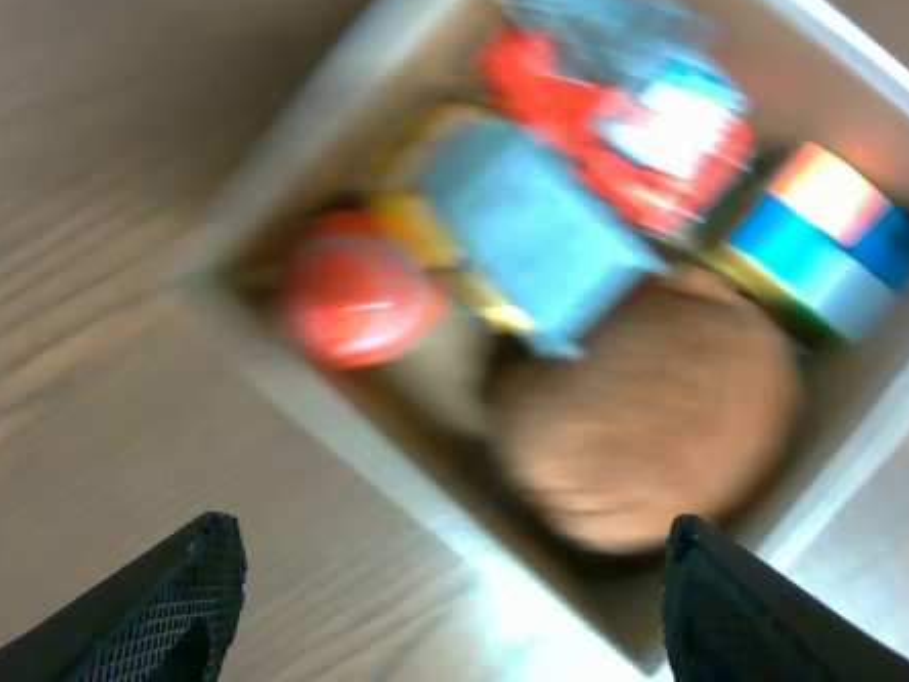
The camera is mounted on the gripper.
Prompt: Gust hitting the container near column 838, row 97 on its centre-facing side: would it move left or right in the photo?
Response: right

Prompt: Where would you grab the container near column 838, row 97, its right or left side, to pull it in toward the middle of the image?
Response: left

